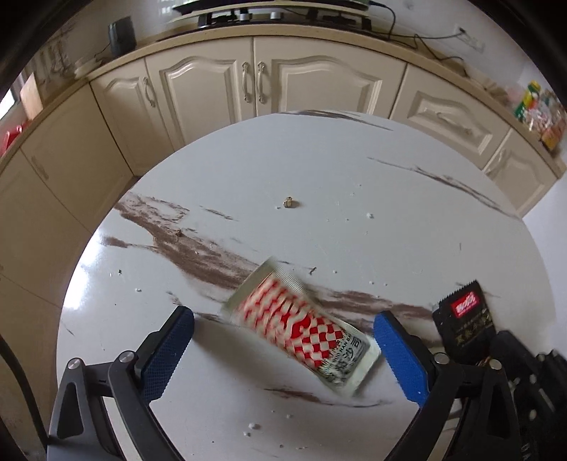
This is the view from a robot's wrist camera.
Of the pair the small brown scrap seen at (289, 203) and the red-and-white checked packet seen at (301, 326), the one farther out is the small brown scrap.
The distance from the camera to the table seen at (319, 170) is 16 cm.
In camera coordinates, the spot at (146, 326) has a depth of 10 cm.
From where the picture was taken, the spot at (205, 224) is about 14 cm away.
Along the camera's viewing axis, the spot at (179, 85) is 52 cm out.
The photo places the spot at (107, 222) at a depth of 14 cm.
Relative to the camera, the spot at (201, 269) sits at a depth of 12 cm.
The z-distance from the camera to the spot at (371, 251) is 13 cm.
